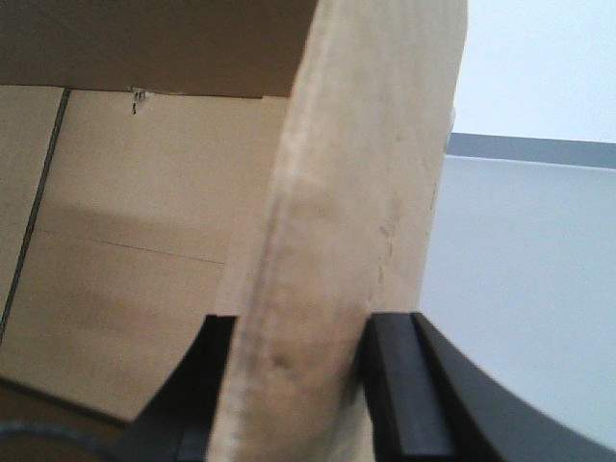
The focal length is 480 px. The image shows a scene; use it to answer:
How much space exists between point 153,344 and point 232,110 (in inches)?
7.59

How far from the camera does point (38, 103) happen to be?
1.494 feet

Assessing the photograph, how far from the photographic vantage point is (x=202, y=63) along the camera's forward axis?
33.6 centimetres

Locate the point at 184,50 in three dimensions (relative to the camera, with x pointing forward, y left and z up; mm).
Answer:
(324, 83, 109)

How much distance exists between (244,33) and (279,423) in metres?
0.253

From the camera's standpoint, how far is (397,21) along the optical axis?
10.9cm

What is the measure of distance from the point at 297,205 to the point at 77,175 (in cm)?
40.4

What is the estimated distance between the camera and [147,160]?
40.0cm

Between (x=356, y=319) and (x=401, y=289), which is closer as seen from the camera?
(x=356, y=319)

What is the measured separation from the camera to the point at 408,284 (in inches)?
6.85

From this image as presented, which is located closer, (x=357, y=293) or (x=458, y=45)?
(x=357, y=293)

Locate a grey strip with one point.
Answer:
[529, 148]

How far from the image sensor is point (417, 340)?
0.316 ft

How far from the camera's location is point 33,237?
1.415 ft

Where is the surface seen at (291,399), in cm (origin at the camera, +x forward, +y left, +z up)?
(7.5, 0.3, -2.9)

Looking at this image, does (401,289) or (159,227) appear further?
(159,227)

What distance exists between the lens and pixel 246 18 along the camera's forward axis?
0.268 metres

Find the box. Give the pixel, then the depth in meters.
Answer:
[366, 144], 0.096 meters

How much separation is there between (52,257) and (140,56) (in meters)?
0.193
